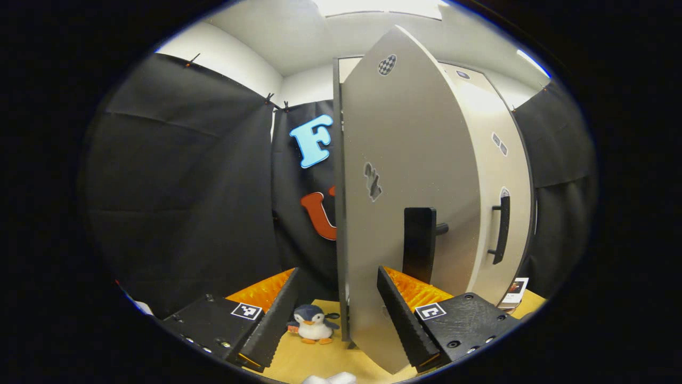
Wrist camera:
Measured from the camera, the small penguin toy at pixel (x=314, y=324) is 44.6 cm away.
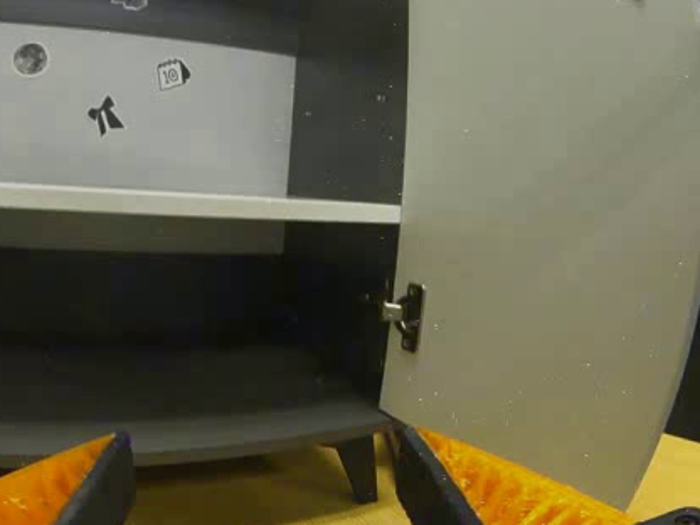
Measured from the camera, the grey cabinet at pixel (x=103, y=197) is 30.2 cm away.
